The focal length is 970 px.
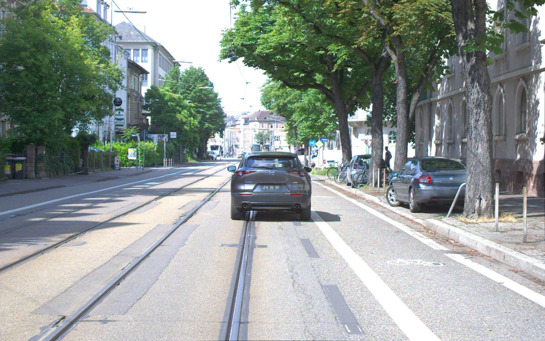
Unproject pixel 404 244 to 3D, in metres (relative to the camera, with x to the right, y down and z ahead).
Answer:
(2.39, 1.37, 17.32)

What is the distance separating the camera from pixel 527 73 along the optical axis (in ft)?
108

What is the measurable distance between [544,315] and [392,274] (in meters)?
3.10

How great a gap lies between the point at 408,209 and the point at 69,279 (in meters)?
16.4

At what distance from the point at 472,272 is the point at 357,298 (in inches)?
135

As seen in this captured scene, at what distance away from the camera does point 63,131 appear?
5133cm

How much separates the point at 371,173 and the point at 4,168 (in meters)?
15.9

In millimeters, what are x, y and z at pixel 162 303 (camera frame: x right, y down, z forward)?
(-1100, 1379, 9905)

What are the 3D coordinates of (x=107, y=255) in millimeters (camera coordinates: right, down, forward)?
(-2408, 1291, 14339)

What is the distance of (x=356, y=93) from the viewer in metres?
52.2

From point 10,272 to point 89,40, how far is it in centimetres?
4263

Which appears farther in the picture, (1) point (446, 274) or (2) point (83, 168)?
(2) point (83, 168)

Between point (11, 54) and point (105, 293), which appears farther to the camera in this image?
point (11, 54)

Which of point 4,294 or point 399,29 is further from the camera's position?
point 399,29

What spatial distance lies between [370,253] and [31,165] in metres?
35.2

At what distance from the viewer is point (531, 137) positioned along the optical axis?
32.1 m

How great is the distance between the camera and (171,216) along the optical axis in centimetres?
2266

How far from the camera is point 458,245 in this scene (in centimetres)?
1742

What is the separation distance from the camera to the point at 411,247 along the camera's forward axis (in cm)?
1663

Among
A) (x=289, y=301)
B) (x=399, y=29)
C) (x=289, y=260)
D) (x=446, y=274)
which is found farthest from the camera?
(x=399, y=29)

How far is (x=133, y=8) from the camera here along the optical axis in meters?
50.7

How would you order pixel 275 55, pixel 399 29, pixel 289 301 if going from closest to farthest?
pixel 289 301 → pixel 399 29 → pixel 275 55

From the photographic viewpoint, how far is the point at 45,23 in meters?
57.0
